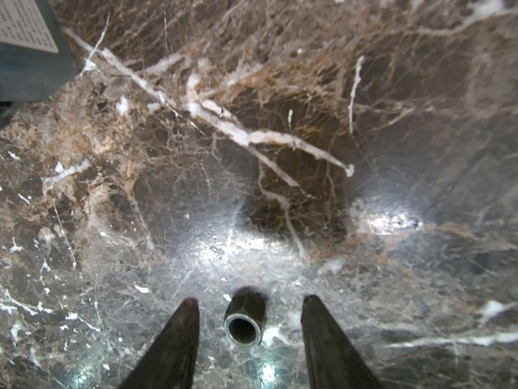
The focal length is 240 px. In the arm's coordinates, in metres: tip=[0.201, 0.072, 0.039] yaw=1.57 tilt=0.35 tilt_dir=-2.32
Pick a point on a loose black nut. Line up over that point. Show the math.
Loose black nut: pixel (245, 320)
Where the gripper would land: (268, 262)
Offset right in the image ≈ -0.009 m
Offset up in the image ≈ -0.025 m
Image right, in the arm's axes = (cos(yaw), sin(yaw)) = (cos(1.57), sin(1.57)) = (0.001, 1.000)
Image up, in the arm's axes = (-sin(yaw), cos(yaw)) = (-1.000, 0.001)
Move = offset right × image right + offset up × image up = -0.009 × (0.001, 1.000) + (-0.025) × (-1.000, 0.001) = (0.025, -0.009) m
Target = tip + move = (0.201, 0.072) + (0.025, -0.009) = (0.226, 0.063) m
Length of the move = √(0.025² + (-0.009)²) = 0.027 m
Lined up before moving (within 0.02 m)? 0.027 ≥ 0.02, so no
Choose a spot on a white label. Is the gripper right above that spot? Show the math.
White label: pixel (16, 8)
Where the gripper would land: (268, 262)
Offset right in the image ≈ -0.103 m
Offset up in the image ≈ 0.109 m
Image right, in the arm's axes = (cos(yaw), sin(yaw)) = (cos(1.57), sin(1.57)) = (0.001, 1.000)
Image up, in the arm's axes = (-sin(yaw), cos(yaw)) = (-1.000, 0.001)
Move = offset right × image right + offset up × image up = -0.103 × (0.001, 1.000) + 0.109 × (-1.000, 0.001) = (-0.109, -0.103) m
Target = tip + move = (0.201, 0.072) + (-0.109, -0.103) = (0.092, -0.031) m
Length of the move = √((-0.109)² + (-0.103)²) = 0.150 m
Lined up (within 0.02 m)? 0.150 ≥ 0.02, so no
